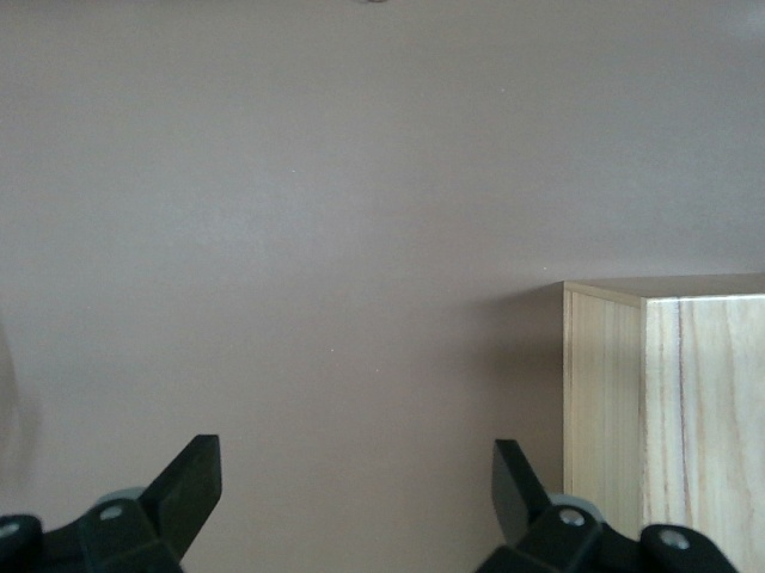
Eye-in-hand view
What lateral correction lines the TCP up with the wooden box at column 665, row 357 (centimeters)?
25.5 centimetres to the right, approximately.
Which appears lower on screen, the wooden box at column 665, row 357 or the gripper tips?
In the photo, the gripper tips appear lower than the wooden box at column 665, row 357.
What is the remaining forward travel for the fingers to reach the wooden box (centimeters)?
24.0 centimetres or so.
